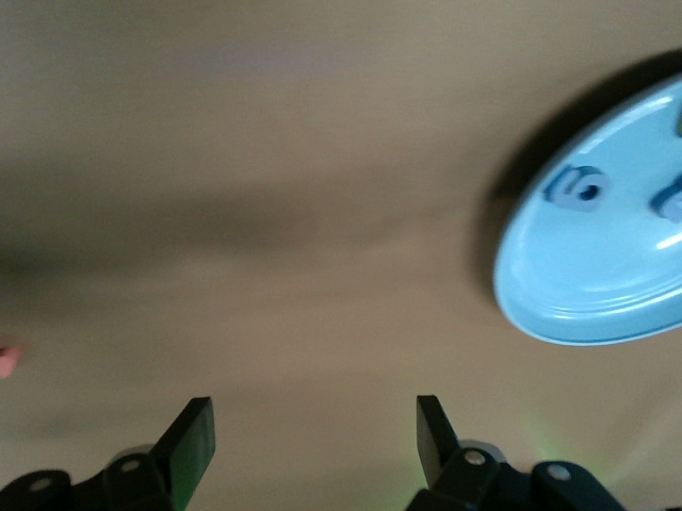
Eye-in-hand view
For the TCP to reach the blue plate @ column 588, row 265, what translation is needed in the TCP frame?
Go 17.1 centimetres right, 4.2 centimetres up and 10.5 centimetres forward.

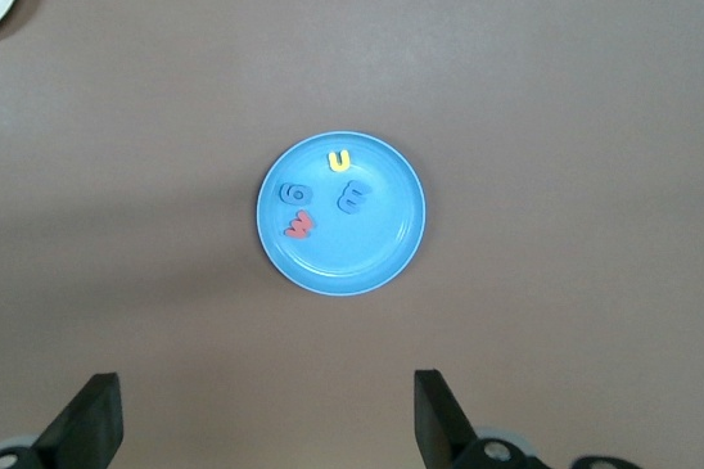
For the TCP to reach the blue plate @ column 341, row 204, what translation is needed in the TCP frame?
Go 6.1 centimetres right, 0.0 centimetres up and 43.5 centimetres forward.

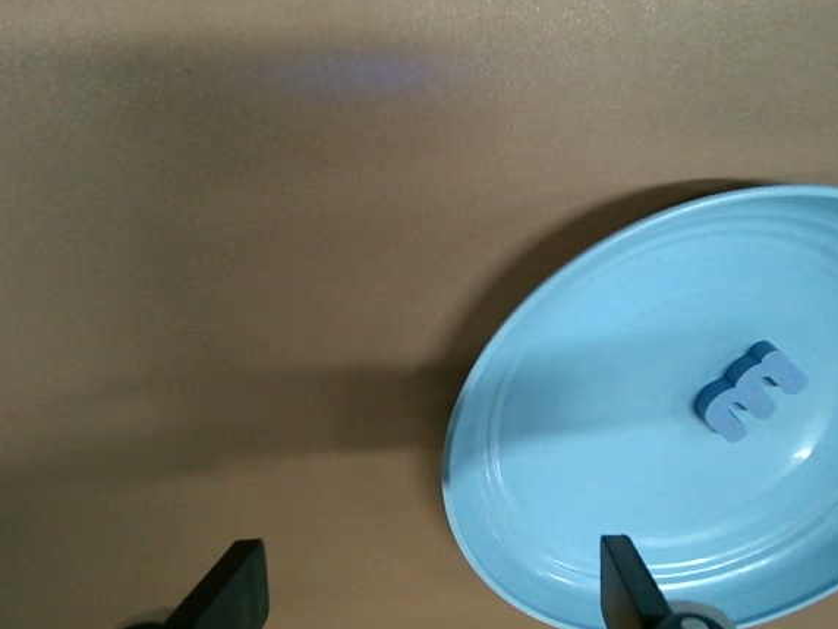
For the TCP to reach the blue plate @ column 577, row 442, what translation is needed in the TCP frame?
Go 5.1 centimetres right, 1.4 centimetres up and 5.2 centimetres forward.

